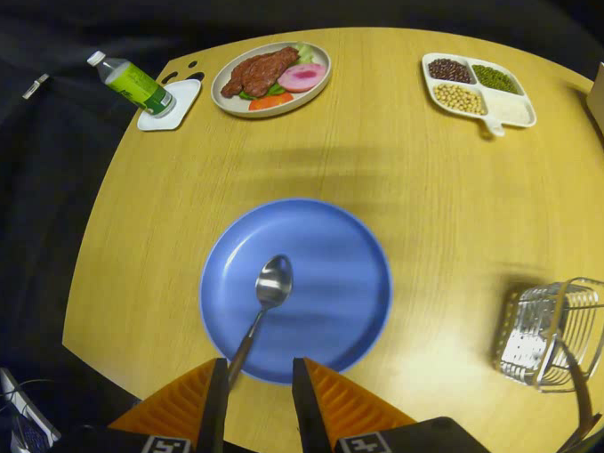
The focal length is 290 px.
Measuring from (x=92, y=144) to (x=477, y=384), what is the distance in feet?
3.72

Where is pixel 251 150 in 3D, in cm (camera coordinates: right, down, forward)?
(-6.7, -12.1, 38.7)

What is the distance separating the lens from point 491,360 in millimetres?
205

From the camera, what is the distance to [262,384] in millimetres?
262

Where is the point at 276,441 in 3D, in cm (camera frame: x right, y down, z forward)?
(-1.7, 26.1, 22.8)

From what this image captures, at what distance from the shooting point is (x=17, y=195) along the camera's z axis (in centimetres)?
54.9

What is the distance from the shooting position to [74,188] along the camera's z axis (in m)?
0.73

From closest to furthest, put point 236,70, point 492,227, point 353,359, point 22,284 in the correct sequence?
point 353,359 → point 492,227 → point 236,70 → point 22,284

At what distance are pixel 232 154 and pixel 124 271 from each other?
261mm

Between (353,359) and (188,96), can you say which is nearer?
(353,359)

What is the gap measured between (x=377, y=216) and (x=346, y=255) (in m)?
0.06

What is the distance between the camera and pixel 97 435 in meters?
0.05

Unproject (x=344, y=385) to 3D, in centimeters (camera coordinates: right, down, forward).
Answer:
(2.1, 7.8, 10.8)

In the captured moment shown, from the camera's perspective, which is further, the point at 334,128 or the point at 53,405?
the point at 53,405

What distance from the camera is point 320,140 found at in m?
0.36

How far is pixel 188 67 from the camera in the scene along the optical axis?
0.55 meters

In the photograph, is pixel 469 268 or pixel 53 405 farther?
pixel 53 405

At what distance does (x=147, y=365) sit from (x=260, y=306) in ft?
0.64

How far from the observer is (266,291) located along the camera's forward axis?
0.959ft

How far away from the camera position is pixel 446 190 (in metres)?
0.29

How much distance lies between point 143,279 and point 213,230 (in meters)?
0.14

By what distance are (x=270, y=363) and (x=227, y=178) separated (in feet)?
0.89

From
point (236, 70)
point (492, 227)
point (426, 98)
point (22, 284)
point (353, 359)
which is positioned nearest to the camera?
point (353, 359)
